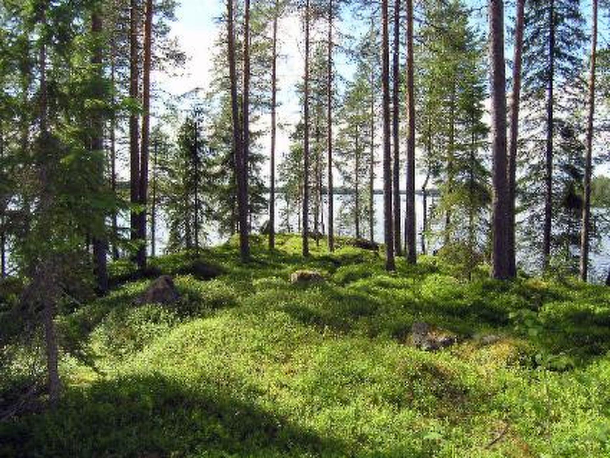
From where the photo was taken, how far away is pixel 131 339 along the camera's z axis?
1377 cm

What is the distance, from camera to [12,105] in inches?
368

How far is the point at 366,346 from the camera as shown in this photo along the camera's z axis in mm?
11633

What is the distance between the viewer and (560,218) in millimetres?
27688

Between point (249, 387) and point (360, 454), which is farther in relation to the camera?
point (249, 387)

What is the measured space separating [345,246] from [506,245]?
2005 cm

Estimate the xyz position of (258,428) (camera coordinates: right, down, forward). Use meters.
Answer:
(-0.77, 3.27, 8.84)

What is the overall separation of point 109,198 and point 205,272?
12384 millimetres

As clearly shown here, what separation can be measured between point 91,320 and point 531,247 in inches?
867

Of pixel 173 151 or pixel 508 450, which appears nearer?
pixel 508 450

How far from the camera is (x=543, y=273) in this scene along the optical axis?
65.7ft

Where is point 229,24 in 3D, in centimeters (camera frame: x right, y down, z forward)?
(-335, -912, 2398)

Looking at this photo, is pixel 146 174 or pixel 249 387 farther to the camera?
pixel 146 174

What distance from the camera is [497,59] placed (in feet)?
48.0

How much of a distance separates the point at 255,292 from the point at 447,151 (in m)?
17.0

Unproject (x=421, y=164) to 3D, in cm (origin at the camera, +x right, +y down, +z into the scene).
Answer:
(860, -474, 3959)

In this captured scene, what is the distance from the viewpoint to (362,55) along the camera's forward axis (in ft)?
74.9

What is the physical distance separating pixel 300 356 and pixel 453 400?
337 cm

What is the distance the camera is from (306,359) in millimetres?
11305

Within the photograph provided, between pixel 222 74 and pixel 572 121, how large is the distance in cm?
1992

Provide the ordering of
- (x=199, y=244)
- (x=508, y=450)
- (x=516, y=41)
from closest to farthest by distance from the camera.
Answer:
(x=508, y=450), (x=516, y=41), (x=199, y=244)

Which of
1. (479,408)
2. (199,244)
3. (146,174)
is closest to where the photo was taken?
(479,408)

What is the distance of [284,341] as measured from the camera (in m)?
12.4
